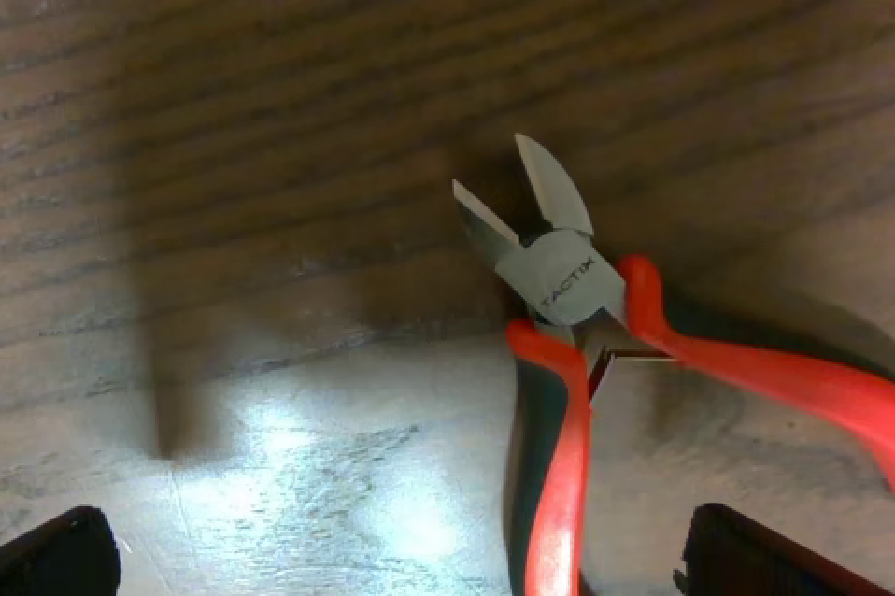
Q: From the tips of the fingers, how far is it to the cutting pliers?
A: 71 millimeters
